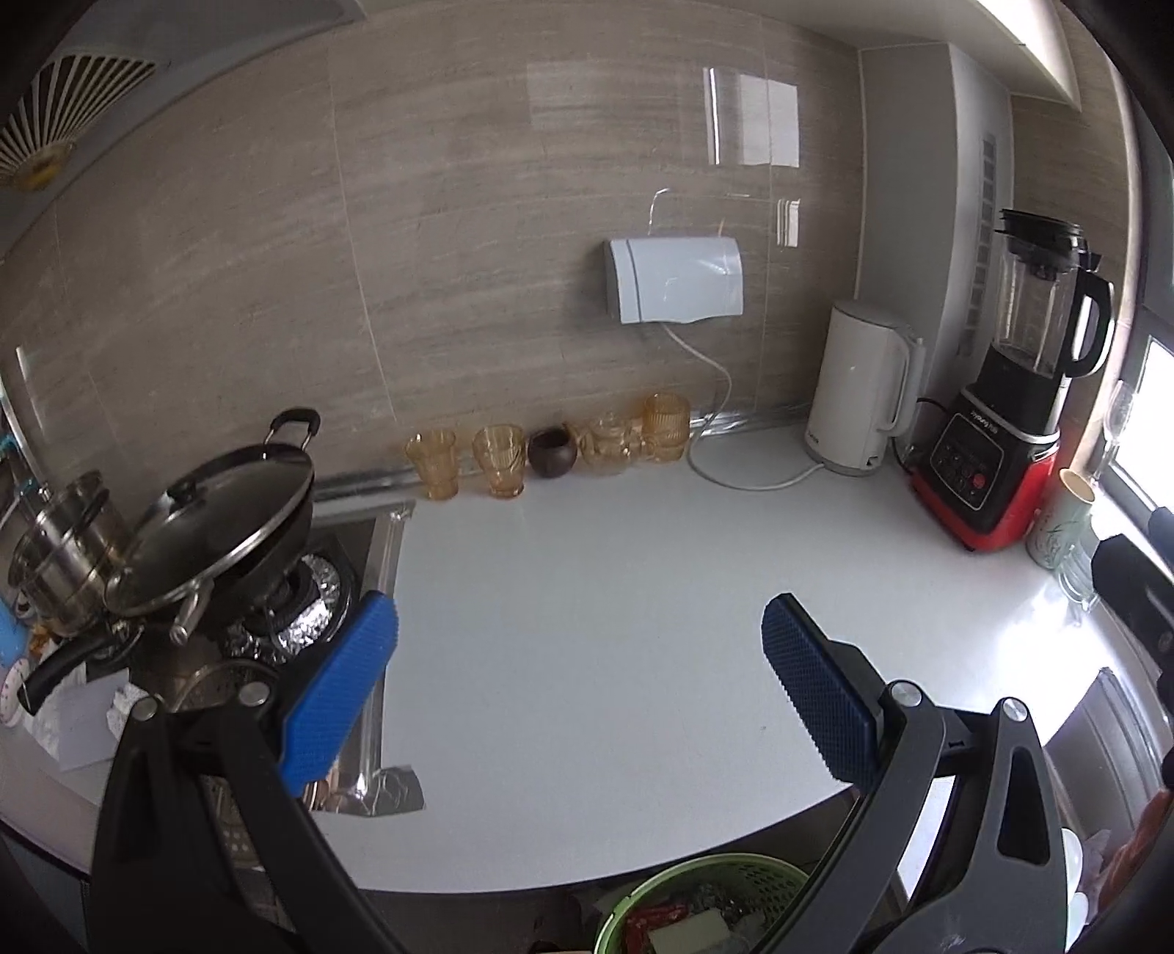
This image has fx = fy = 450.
**Which has the larger depth value, the dark bowl or the white countertop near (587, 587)?**
dark bowl

**Can you tell me whether the white kettle or the lidded wok is closer to the camera?**
lidded wok

**Quick check: width of the dark bowl? Measure in mm. Just the number.**
73

